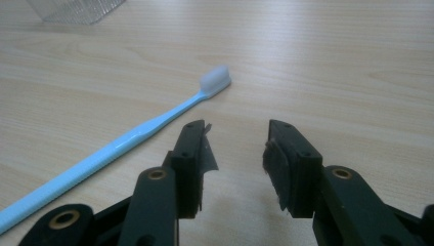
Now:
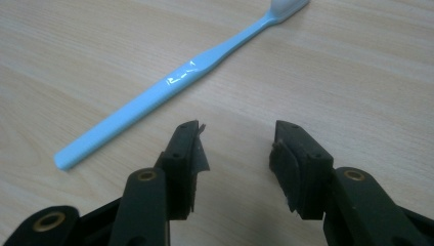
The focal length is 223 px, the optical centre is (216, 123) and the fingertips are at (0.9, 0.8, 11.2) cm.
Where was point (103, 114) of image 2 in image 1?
[44, 181]
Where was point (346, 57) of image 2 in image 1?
[260, 117]
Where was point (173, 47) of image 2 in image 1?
[123, 121]
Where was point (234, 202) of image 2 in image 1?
out of view
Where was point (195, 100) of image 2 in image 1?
[139, 160]
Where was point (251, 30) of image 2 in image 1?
[186, 103]
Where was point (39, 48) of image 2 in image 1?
out of view
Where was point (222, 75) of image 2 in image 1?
[163, 139]
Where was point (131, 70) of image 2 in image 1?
[83, 141]
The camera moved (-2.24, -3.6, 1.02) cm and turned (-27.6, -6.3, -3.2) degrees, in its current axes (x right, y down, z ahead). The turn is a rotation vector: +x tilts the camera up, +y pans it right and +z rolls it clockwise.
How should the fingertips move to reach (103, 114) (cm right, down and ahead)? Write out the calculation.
Same point in image 1: (44, 181)
Lens distortion: small
Corrected for the turn = (44, 181) rotated by (27.6, 6.3, 3.2) degrees = (80, 63)
Shift in y = 63 - 114 = -51 px
Pixels from centre = 63 - 123 = -60 px
Depth = (focal length * move down - pixels from centre * move ahead) / shift = (223 * (-3.6) - (-60) * 1.02) / (-51) = (-802.8 - (-61.2)) / (-51) = -741.6 / (-51) = 14.5 cm
Right of the camera = (x - centre x) * depth / focal length = (103 - 216) * 14.5 / 223 = -7.3 cm
Down from the camera = (y - centre y) * depth / focal length = (114 - 123) * 14.5 / 223 = -0.6 cm
From the fingertips = (right, down, depth) - fingertips = (-7.3, -0.6, 14.5) - (0.9, 0.8, 11.2) = (-8.2, -1.4, 3.3) cm
Between the fingers? no
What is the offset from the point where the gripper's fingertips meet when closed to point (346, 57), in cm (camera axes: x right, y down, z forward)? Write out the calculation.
Same point in image 1: (260, 117)
Lens distortion: small
Corrected for the turn = (260, 117) rotated by (27.6, 6.3, 3.2) degrees = (299, 0)
Shift in y = 0 - 57 = -57 px
Pixels from centre = 0 - 123 = -123 px
Depth = (focal length * move down - pixels from centre * move ahead) / shift = (223 * (-3.6) - (-123) * 1.02) / (-57) = (-802.8 - (-125.46)) / (-57) = -677.34 / (-57) = 11.9 cm
Right of the camera = (x - centre x) * depth / focal length = (346 - 216) * 11.9 / 223 = 6.9 cm
Down from the camera = (y - centre y) * depth / focal length = (57 - 123) * 11.9 / 223 = -3.5 cm
From the fingertips = (right, down, depth) - fingertips = (6.9, -3.5, 11.9) - (0.9, 0.8, 11.2) = (6.0, -4.3, 0.7) cm
Between the fingers? no
